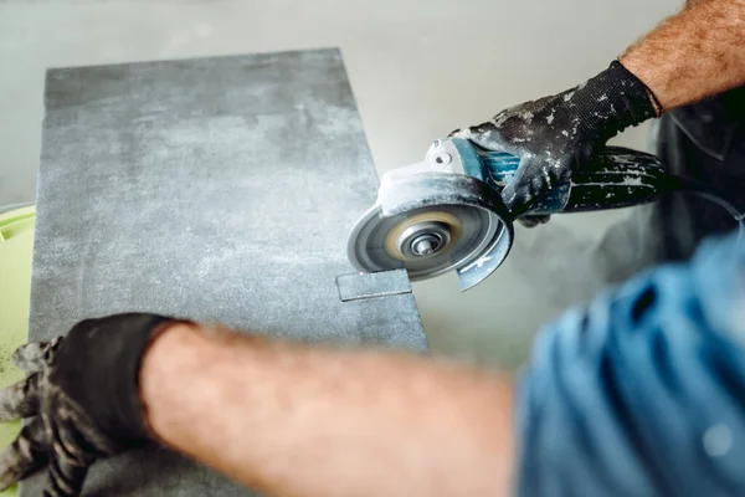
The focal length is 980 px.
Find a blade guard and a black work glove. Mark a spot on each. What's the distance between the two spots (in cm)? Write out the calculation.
Blade guard: pixel (448, 191), depth ≈ 70.7 cm
Black work glove: pixel (561, 131), depth ≈ 74.6 cm
Gap across the image ≈ 10.2 cm
Depth gap = 74.6 - 70.7 = 3.9 cm
Straight-line distance = sqrt(gap across the image^2 + depth gap^2) = sqrt(10.2^2 + 3.9^2) = 10.9 cm
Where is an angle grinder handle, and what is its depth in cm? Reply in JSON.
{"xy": [586, 183], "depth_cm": 77.7}
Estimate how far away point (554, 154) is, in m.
0.74
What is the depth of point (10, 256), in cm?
80.2
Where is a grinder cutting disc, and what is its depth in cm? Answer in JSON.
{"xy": [424, 239], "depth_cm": 76.0}
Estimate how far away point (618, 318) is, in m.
0.49
